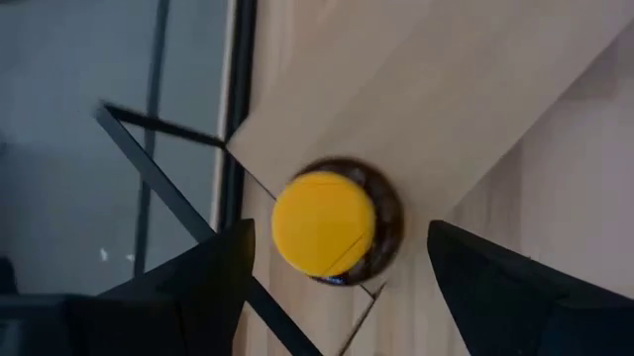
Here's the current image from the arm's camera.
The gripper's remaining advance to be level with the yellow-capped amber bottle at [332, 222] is 2.6 centimetres.
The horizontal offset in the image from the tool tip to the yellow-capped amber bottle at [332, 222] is 0.5 centimetres to the left.
